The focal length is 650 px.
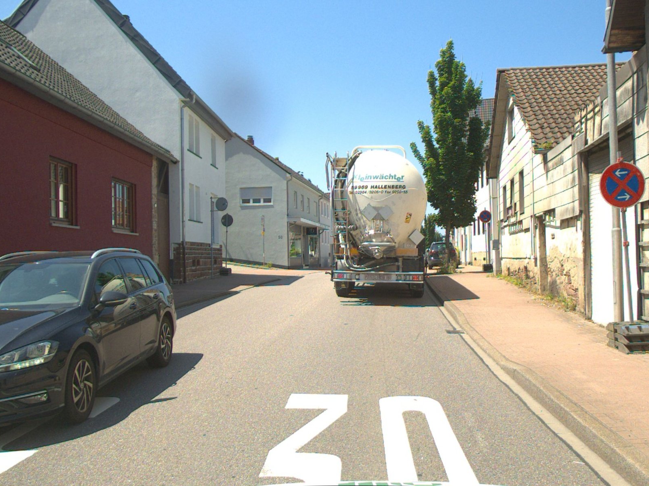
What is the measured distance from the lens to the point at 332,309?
1510cm

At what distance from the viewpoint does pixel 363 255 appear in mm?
16632

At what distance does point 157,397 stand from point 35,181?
359 inches

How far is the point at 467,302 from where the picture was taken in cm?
1544

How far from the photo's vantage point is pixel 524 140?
18.7 metres

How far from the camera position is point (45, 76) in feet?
52.0

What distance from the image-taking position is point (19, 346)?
570 cm

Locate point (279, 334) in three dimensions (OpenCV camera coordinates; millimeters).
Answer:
(-749, 1467, 11062)

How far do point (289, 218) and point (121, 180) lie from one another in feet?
94.5

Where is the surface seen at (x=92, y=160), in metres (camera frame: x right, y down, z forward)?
(-6.02, -2.04, 17.31)

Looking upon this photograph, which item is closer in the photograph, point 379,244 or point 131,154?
point 379,244

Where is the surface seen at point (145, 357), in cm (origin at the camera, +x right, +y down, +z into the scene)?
(-201, 123, 747)

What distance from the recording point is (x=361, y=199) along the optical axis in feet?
52.6

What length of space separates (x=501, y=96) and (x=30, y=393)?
63.9ft

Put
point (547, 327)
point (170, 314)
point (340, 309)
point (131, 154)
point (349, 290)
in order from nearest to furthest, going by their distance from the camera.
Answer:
1. point (170, 314)
2. point (547, 327)
3. point (340, 309)
4. point (349, 290)
5. point (131, 154)

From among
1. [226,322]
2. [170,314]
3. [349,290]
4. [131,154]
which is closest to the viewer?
[170,314]

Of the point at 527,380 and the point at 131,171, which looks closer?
the point at 527,380

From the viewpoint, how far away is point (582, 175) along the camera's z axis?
12.3 m

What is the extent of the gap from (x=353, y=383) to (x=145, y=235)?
15.7 metres

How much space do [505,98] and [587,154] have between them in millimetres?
10481

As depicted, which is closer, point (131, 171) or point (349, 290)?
point (349, 290)

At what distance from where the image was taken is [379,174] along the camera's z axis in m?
16.0

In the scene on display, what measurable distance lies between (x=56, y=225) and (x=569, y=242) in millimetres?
11323
